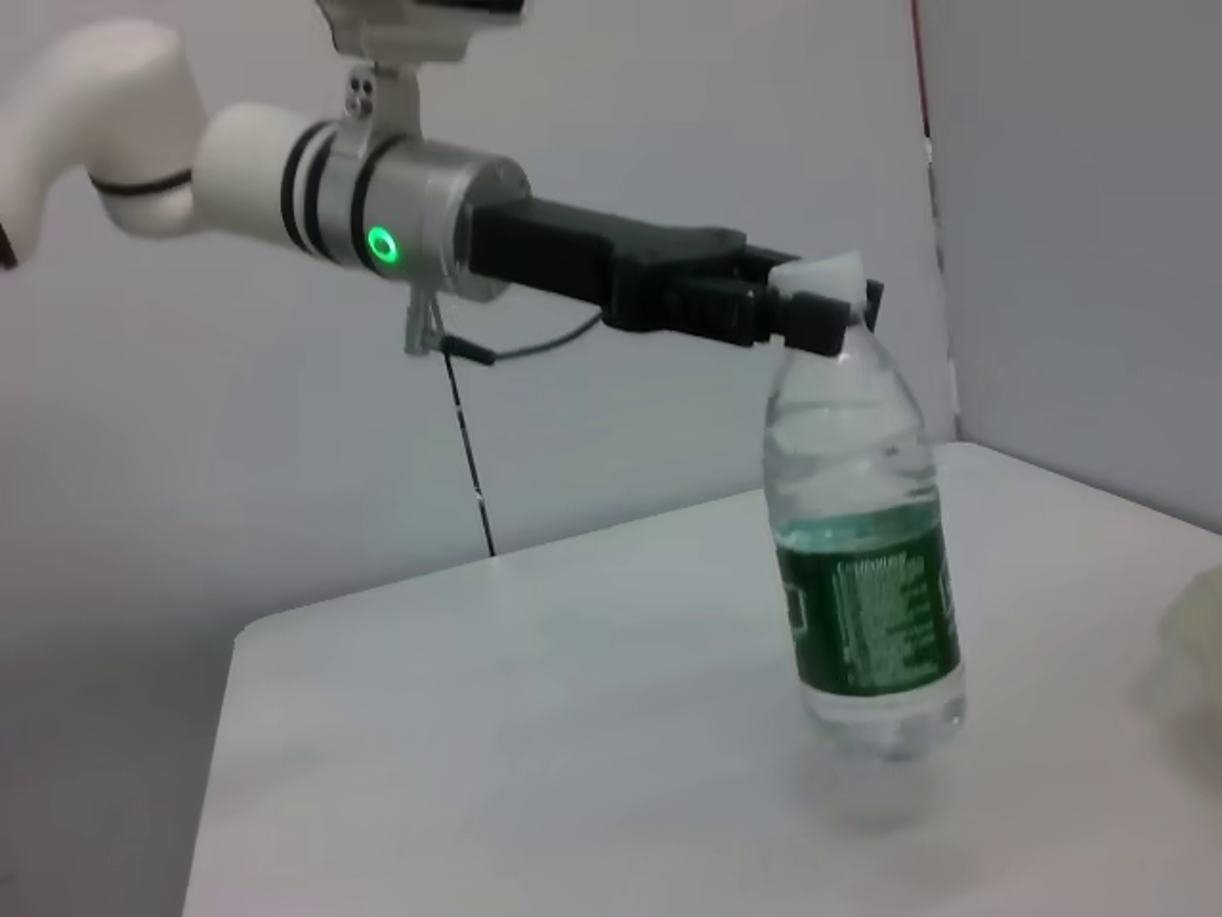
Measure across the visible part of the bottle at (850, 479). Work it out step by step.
Real span ≈ 17.6 cm
Opposite edges: (820, 262), (890, 758)
Apparent span = √((890 - 820)² + (758 - 262)²) = 501 px
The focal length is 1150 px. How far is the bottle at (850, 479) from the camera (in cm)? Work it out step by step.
Depth = focal length · real span / apparent span = 1150 · 17.6 / 501 = 40.4 cm
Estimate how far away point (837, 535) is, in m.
0.398
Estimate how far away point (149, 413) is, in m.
0.797
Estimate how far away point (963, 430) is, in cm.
97.2
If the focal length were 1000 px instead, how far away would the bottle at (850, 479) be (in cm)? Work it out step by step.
Depth = focal length · real span / apparent span = 1000 · 17.6 / 501 = 35.1 cm
